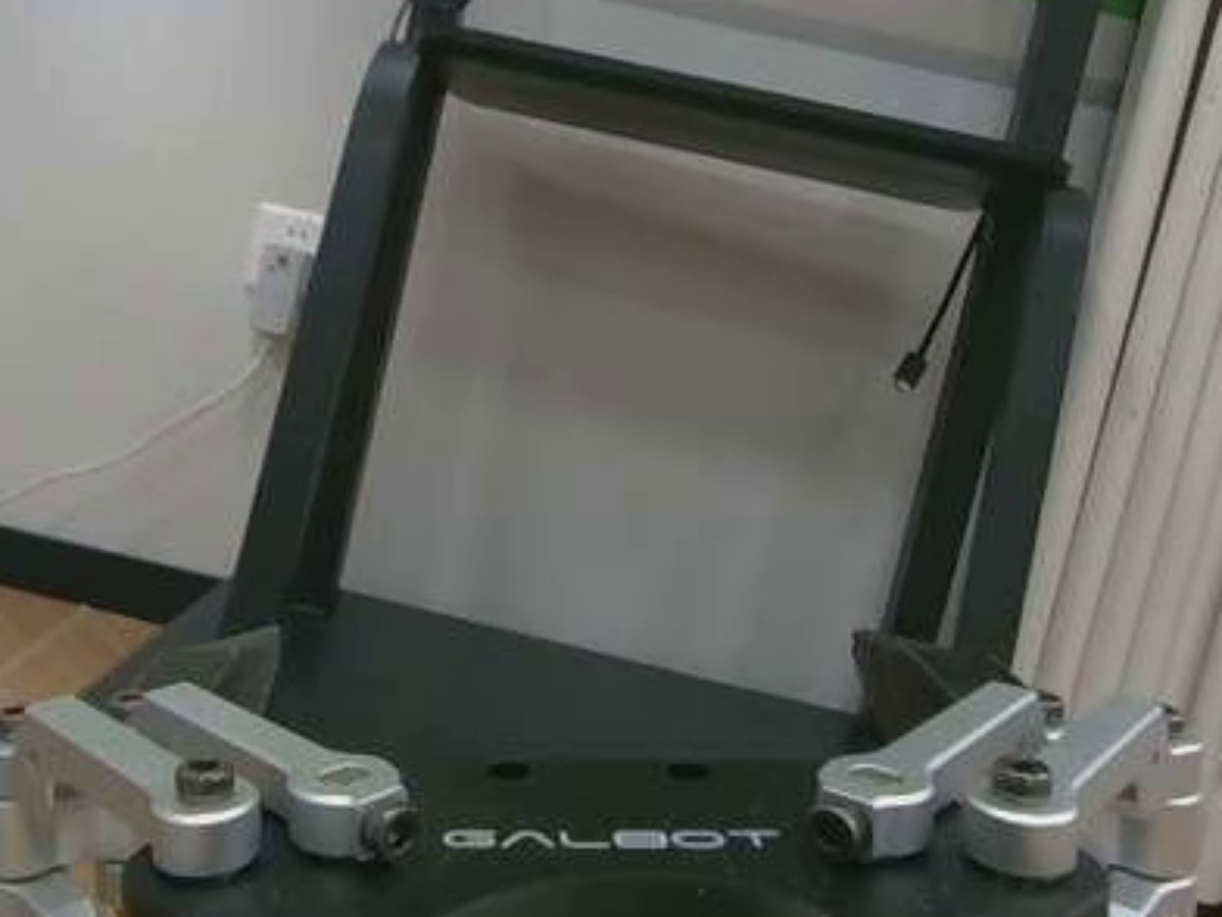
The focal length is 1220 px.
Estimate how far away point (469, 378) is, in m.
1.193
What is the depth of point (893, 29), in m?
1.137
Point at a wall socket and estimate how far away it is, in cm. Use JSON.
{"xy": [285, 232], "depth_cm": 118.0}
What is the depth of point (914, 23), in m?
1.135
